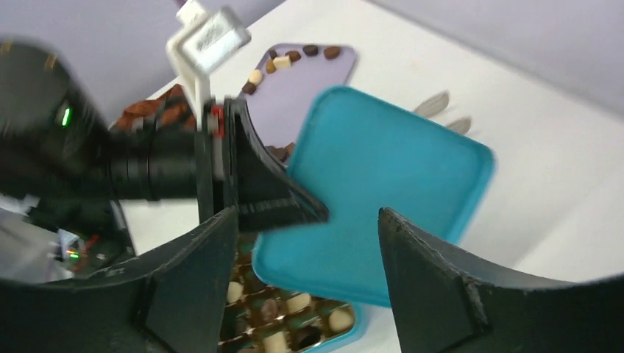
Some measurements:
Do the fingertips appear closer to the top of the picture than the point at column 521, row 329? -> yes
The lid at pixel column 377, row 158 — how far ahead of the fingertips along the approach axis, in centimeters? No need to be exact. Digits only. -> 10
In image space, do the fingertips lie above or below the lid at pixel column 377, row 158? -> below
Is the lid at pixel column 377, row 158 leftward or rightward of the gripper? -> right
